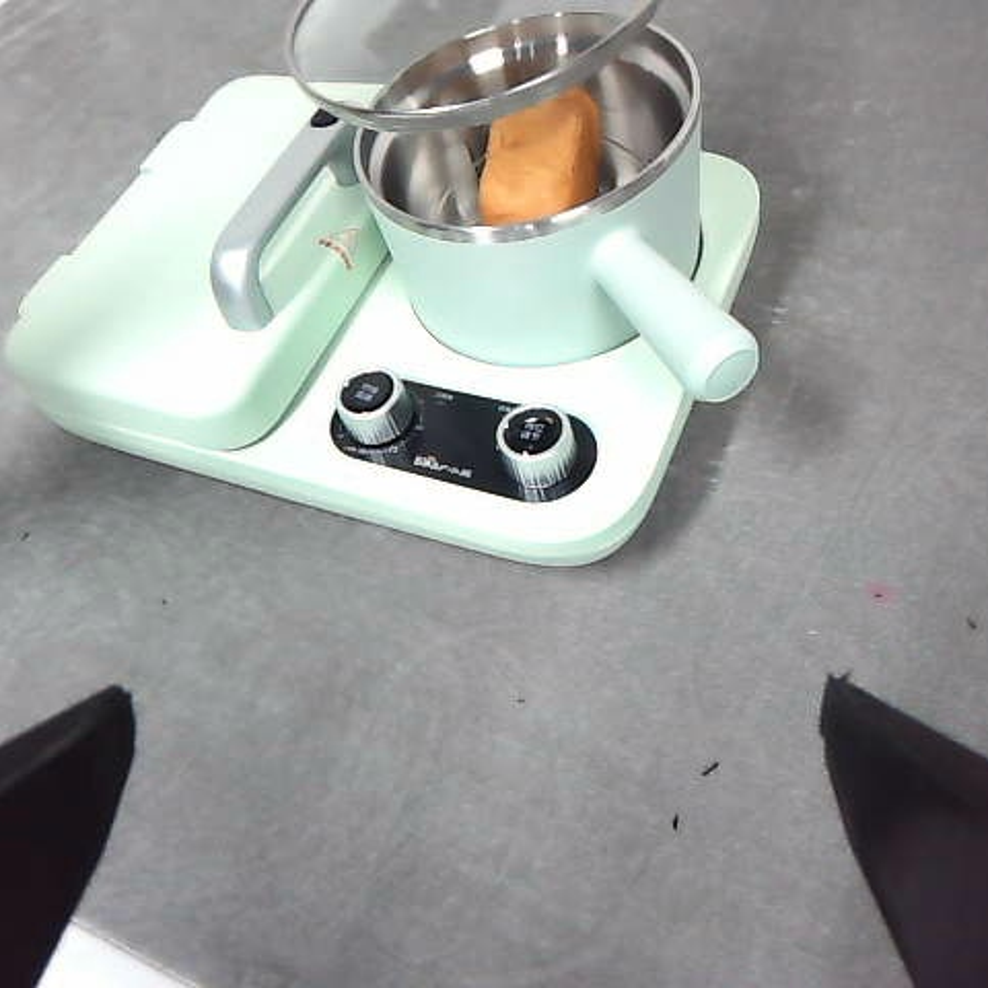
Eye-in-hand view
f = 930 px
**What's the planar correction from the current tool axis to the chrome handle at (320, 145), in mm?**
78 mm to the left, then 65 mm up

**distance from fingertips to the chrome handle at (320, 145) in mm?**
408 mm

